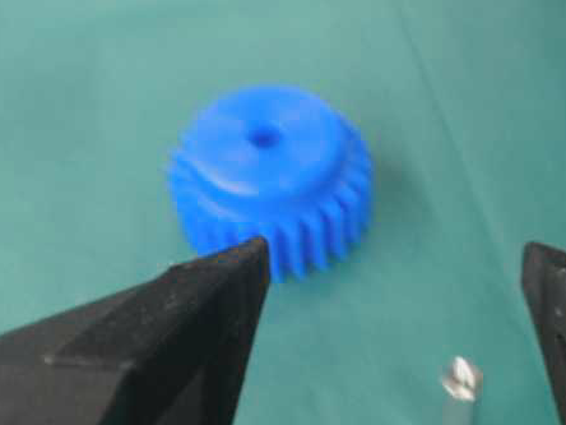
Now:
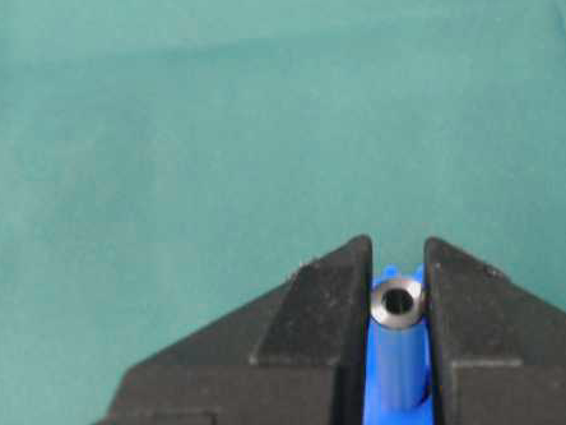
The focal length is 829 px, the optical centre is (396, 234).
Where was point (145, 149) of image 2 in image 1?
[97, 65]
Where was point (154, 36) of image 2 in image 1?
[104, 0]
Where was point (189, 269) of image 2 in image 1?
[128, 130]
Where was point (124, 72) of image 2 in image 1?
[81, 21]
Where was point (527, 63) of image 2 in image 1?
[370, 6]
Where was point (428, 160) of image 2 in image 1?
[300, 62]
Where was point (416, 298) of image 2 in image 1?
moved
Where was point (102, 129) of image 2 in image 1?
[65, 54]
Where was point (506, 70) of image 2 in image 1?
[356, 11]
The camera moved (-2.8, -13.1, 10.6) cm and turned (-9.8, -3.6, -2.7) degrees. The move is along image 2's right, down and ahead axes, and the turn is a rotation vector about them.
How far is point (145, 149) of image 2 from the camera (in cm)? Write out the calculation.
Match in image 1: (97, 65)
Lens distortion: small
Without the rotation = (97, 65) rotated by (9.8, 3.6, 2.7) degrees = (153, -98)
Disparity in y = -98 - 149 = -247 px
Pixels from centre = -98 - 234 = -332 px
Depth = (focal length * move down - pixels from centre * move ahead) / disparity = (829 * (-13.1) - (-332) * 10.6) / (-247) = (-10859.9 - (-3519.2)) / (-247) = -7340.7 / (-247) = 29.7 cm
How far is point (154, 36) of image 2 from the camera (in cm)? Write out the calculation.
Match in image 1: (104, 0)
Lens distortion: small
Without the rotation = (104, 0) rotated by (9.8, 3.6, 2.7) degrees = (159, -169)
Disparity in y = -169 - 36 = -205 px
Pixels from centre = -169 - 234 = -403 px
Depth = (focal length * move down - pixels from centre * move ahead) / disparity = (829 * (-13.1) - (-403) * 10.6) / (-205) = (-10859.9 - (-4271.8)) / (-205) = -6588.1 / (-205) = 32.1 cm
